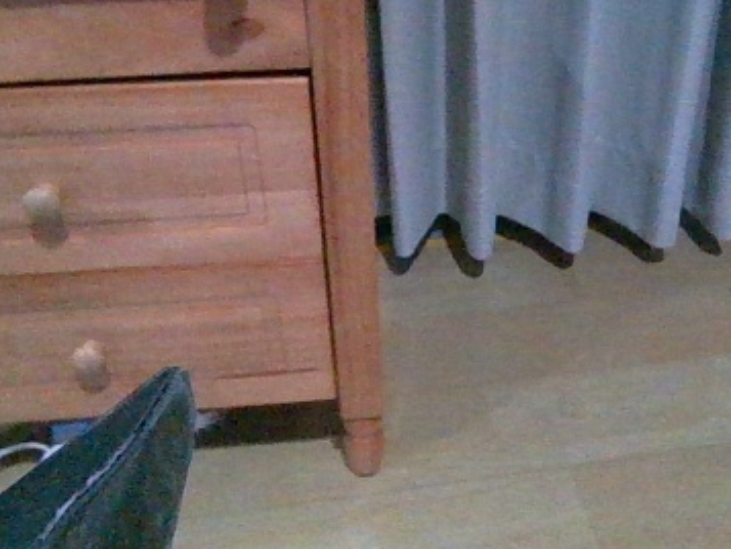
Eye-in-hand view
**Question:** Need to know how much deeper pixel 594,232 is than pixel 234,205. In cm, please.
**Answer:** About 50.4cm.

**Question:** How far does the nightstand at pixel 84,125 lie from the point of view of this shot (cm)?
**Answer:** About 56.8cm.

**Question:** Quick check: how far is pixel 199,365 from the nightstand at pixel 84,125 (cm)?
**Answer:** About 22.0cm.

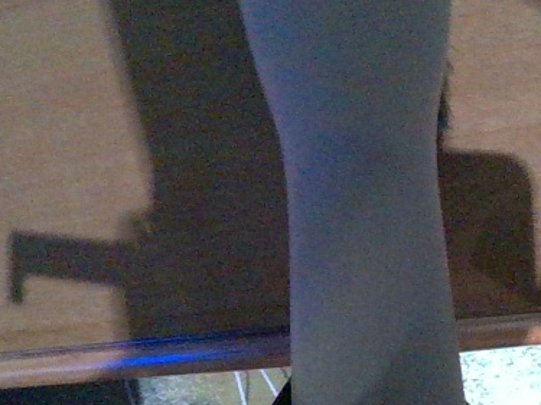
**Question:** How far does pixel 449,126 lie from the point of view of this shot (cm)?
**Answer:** About 14.3cm.

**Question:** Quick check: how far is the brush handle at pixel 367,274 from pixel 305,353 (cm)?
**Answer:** About 1.3cm.

